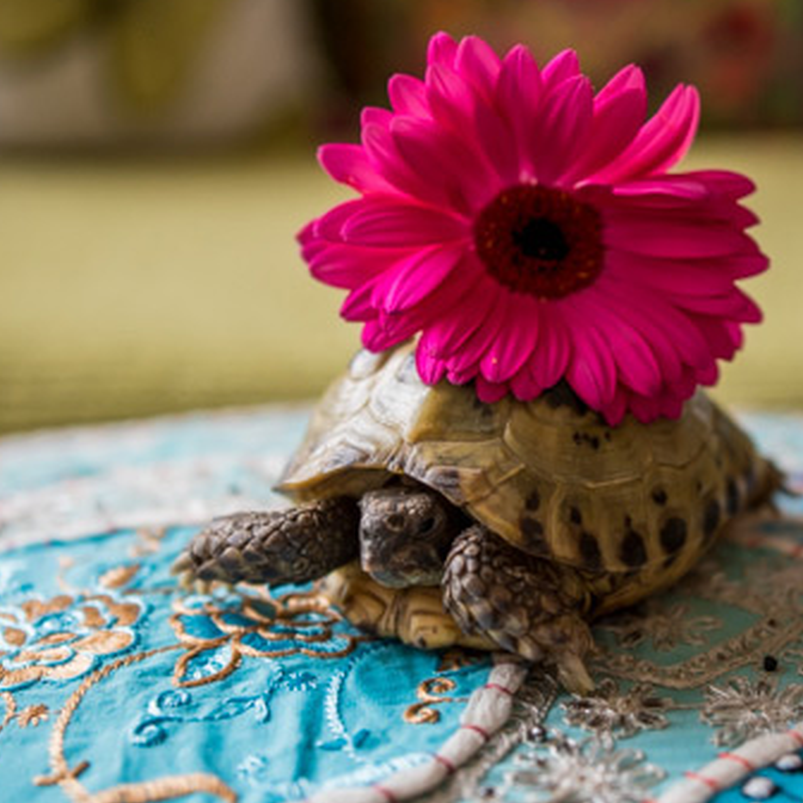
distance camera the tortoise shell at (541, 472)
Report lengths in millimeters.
391
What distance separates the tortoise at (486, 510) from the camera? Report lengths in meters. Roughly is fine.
0.38
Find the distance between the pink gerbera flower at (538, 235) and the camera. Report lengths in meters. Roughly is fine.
0.40
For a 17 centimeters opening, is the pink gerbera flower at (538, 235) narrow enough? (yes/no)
yes
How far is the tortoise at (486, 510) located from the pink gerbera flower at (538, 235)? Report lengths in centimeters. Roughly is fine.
6
